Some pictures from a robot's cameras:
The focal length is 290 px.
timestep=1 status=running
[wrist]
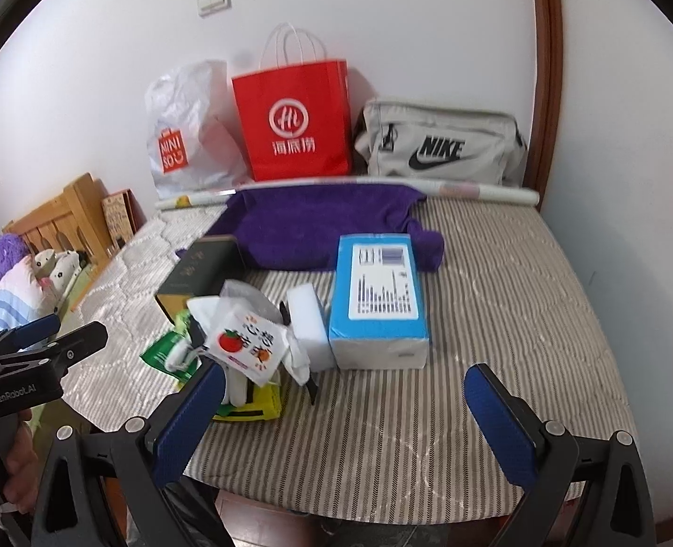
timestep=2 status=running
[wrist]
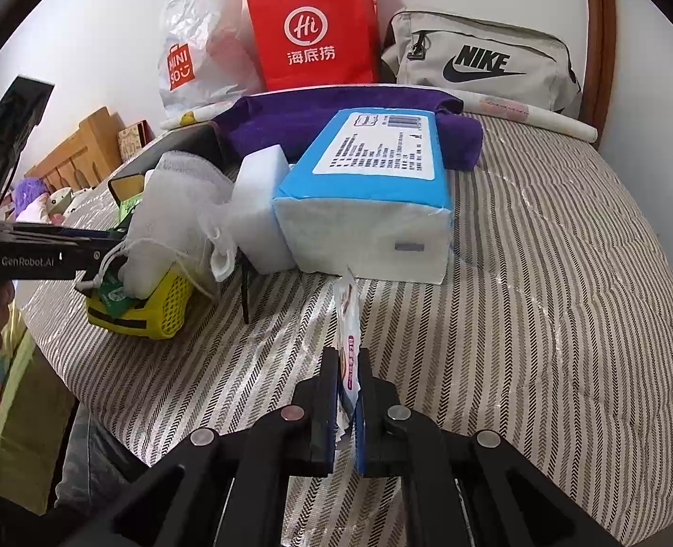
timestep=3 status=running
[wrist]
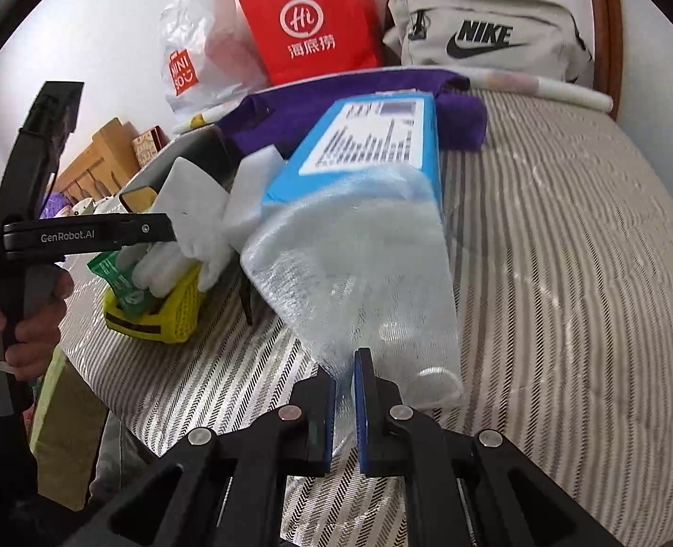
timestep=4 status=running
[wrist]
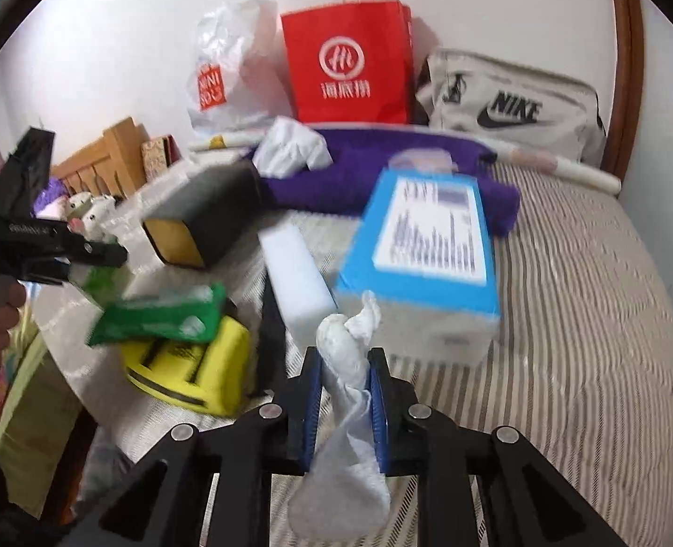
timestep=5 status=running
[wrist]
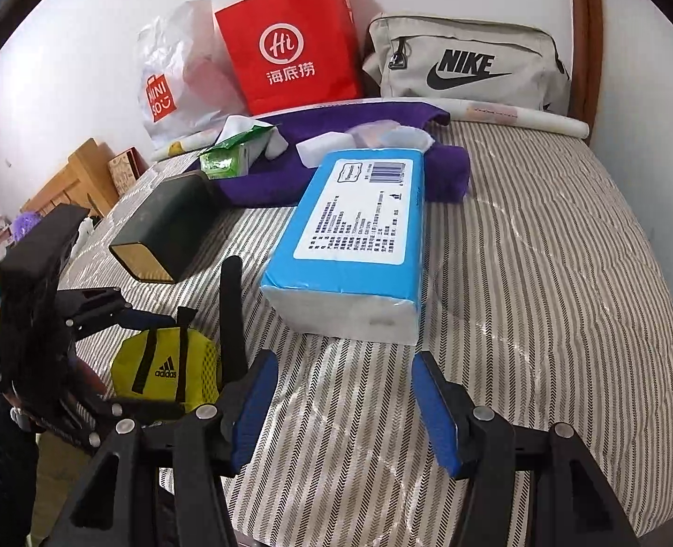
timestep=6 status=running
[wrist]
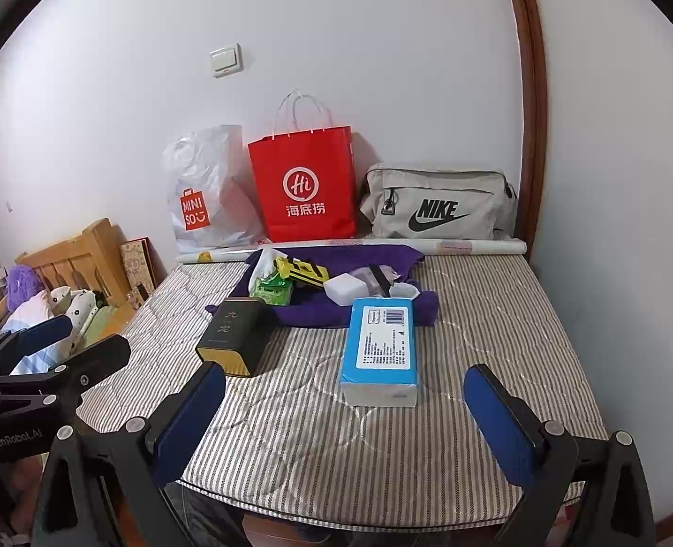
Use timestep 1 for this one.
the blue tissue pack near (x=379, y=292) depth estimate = 0.28 meters
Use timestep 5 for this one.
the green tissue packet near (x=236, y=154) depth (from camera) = 0.32 meters
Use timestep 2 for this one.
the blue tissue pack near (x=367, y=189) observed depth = 0.13 meters
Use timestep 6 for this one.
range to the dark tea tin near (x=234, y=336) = 0.39 meters
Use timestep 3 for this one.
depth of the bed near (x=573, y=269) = 0.13 meters
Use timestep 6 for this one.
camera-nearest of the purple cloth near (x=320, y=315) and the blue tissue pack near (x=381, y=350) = the blue tissue pack
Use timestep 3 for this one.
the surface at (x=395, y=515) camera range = 0.09 meters
